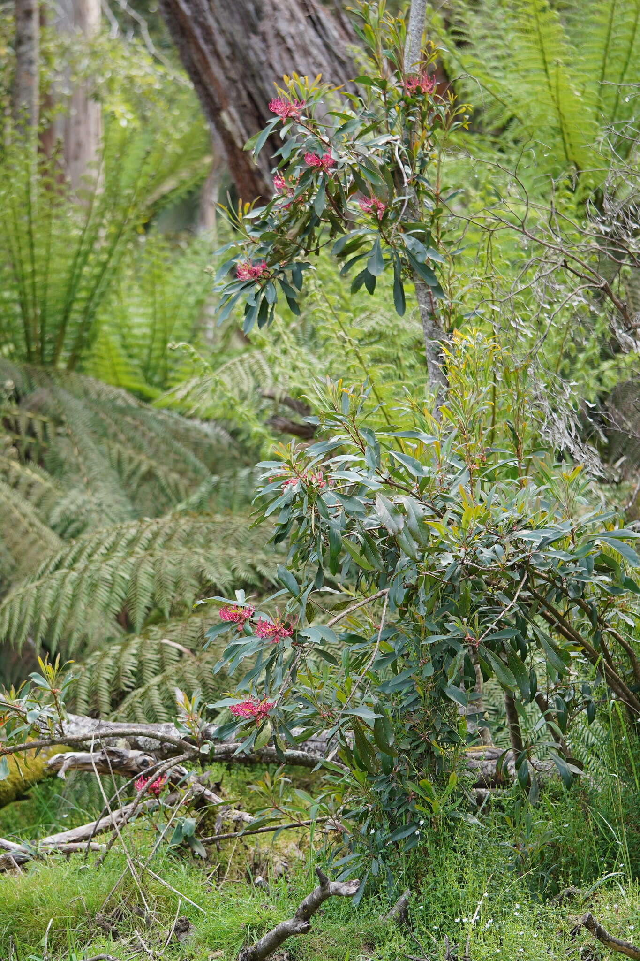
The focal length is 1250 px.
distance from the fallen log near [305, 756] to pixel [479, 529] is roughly 75 centimetres
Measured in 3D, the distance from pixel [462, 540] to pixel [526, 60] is 204 centimetres.
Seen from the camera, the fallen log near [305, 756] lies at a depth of 277 centimetres.
